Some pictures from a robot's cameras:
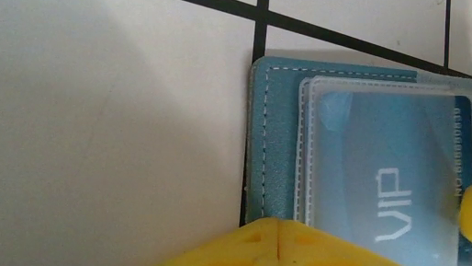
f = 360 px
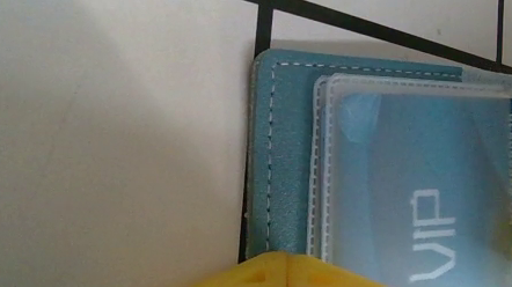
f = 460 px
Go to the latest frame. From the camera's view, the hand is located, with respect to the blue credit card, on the left.
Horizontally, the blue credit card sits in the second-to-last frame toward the right.
